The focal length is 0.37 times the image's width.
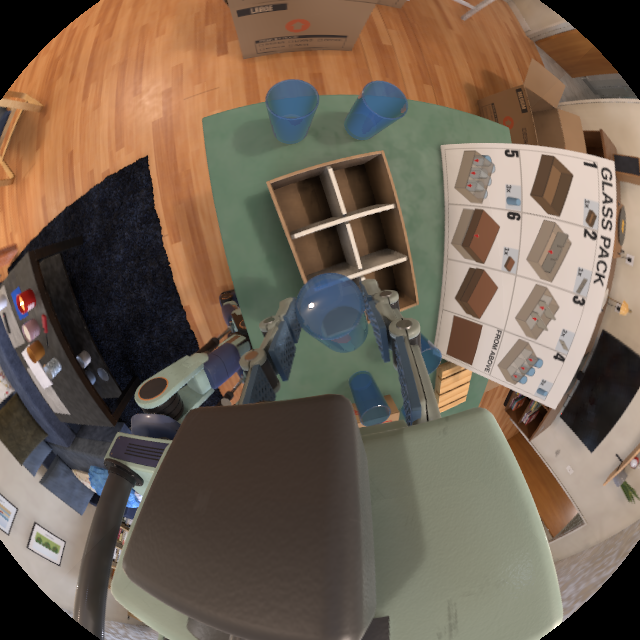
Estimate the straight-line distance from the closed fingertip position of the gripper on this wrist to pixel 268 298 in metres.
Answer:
0.224

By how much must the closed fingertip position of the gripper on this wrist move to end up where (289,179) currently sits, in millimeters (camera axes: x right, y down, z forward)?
(-45, -169, 79)

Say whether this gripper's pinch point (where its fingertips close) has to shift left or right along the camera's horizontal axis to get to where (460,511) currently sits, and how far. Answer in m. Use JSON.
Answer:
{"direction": "right", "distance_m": 0.016}

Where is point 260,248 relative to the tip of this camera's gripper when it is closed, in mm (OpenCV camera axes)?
(-98, -104, 165)

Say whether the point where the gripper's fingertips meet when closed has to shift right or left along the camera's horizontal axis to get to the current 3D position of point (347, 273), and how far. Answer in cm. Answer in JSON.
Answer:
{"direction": "right", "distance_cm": 2.9}

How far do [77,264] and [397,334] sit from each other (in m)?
1.780

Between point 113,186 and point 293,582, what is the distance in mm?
1532

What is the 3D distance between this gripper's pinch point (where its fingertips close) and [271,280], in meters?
0.216

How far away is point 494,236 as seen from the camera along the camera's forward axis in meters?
0.284

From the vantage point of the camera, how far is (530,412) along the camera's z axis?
168.4 centimetres

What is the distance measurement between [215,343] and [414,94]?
1558mm

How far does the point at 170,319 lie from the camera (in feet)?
3.744

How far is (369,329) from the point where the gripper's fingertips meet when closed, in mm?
267

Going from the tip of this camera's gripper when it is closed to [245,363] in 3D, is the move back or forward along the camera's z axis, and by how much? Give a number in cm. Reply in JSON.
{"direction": "back", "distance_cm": 5.4}

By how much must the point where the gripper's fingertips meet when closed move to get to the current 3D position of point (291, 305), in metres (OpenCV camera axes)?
(-0.029, -0.006, 0.003)

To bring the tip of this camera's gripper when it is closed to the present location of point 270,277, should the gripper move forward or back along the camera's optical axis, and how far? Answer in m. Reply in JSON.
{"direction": "forward", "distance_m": 0.187}

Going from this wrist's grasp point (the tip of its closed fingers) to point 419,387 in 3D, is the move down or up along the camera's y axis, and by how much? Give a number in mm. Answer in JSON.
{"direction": "down", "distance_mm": 28}

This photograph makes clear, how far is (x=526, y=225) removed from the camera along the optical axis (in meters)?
0.232

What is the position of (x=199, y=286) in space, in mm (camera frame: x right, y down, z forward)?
(-628, -174, 1099)

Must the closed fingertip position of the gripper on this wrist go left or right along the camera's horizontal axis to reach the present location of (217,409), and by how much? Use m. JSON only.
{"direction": "left", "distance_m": 0.025}
